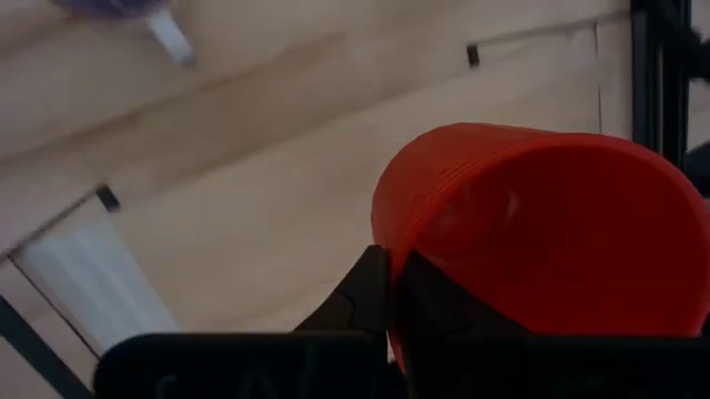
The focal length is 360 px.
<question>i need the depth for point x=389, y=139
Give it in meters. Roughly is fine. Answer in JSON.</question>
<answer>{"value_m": 0.25}</answer>
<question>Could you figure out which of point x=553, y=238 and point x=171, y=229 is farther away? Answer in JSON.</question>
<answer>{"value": "point x=171, y=229"}</answer>
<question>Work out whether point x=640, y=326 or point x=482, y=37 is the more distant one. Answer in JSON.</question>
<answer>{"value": "point x=482, y=37"}</answer>
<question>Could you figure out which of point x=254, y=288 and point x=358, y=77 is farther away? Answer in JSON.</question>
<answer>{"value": "point x=358, y=77"}</answer>
